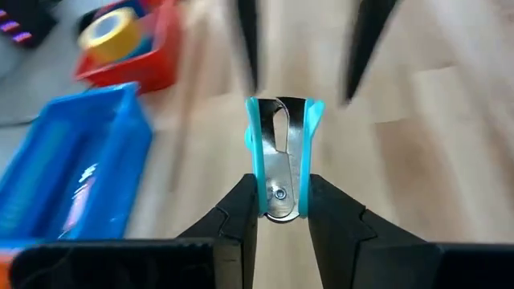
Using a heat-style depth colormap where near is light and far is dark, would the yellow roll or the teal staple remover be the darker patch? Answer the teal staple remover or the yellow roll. The yellow roll
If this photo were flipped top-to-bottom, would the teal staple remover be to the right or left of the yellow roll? Right
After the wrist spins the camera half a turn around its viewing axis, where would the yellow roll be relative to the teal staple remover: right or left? Right
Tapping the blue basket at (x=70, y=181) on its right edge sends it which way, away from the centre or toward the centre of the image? Away from the centre
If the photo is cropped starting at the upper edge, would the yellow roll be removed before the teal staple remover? Yes
